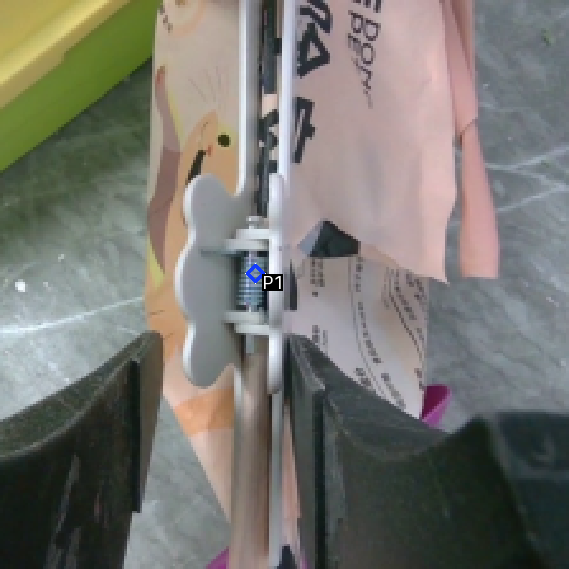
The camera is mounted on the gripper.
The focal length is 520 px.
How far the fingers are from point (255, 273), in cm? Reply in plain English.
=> Looks like 3.0 cm.
